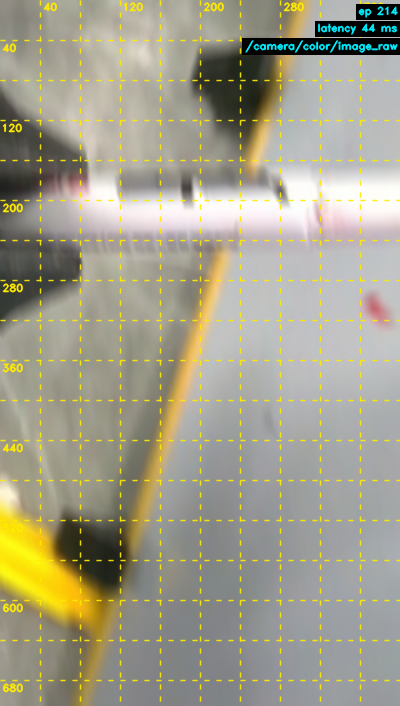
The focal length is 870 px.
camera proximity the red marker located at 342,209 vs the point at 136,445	The red marker located at 342,209.
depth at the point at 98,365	285 millimetres.
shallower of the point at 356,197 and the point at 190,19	The point at 356,197.
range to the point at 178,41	293 millimetres.
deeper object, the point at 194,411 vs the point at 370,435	The point at 194,411.
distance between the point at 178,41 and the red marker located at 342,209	204 millimetres.
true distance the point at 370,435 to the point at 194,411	71 millimetres.
